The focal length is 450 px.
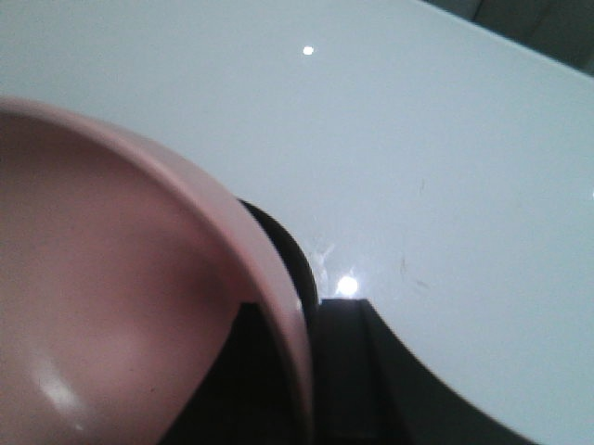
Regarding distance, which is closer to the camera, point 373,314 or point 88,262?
point 373,314

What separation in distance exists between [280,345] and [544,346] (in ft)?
1.01

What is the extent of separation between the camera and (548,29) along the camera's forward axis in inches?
29.04

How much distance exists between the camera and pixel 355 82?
513 mm

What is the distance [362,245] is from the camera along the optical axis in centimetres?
38.0

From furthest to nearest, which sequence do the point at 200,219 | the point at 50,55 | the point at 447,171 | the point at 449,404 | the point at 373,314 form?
1. the point at 50,55
2. the point at 447,171
3. the point at 200,219
4. the point at 373,314
5. the point at 449,404

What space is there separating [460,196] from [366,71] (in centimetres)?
19.5

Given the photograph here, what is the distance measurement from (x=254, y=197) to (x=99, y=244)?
247mm

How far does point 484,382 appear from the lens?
0.32m

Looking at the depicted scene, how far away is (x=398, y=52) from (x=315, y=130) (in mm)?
178

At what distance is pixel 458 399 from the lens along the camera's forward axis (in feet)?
0.25

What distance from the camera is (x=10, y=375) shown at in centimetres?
15.2

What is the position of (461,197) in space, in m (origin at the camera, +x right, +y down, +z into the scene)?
(0.148, -0.014, 0.420)

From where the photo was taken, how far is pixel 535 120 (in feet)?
1.62

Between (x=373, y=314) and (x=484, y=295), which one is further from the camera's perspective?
(x=484, y=295)

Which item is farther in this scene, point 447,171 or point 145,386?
point 447,171

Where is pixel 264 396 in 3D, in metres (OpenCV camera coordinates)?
(-0.007, 0.035, 0.086)

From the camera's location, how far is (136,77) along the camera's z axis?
490mm

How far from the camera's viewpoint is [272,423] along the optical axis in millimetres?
79

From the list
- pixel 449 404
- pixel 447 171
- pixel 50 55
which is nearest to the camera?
pixel 449 404

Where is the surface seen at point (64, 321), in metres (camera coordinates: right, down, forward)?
(-0.083, 0.038, 0.160)

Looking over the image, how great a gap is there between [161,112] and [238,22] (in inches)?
7.29

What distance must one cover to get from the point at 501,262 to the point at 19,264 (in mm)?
345
